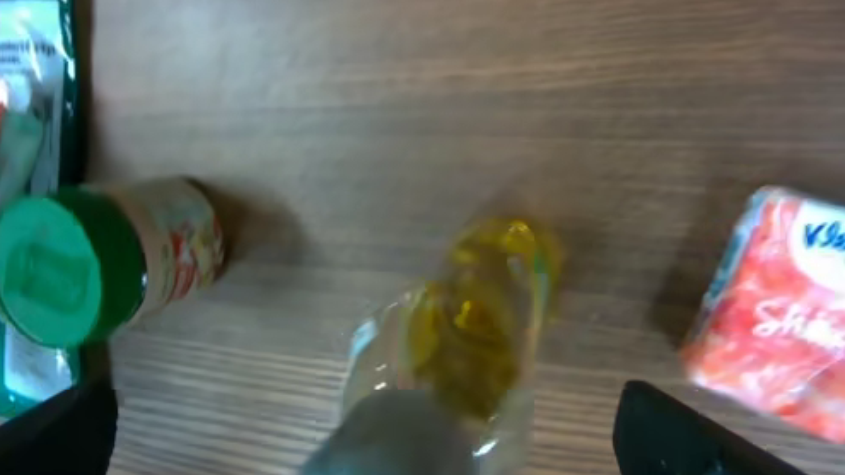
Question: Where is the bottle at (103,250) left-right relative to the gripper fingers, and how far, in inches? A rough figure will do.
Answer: 4 in left

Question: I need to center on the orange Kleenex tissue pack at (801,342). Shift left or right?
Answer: right

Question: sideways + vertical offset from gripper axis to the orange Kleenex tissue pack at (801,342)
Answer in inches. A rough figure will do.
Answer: 6 in right; 2 in down

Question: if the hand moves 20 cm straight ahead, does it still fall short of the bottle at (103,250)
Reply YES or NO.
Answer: NO

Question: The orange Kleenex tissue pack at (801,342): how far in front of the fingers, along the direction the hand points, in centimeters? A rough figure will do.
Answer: 8 cm

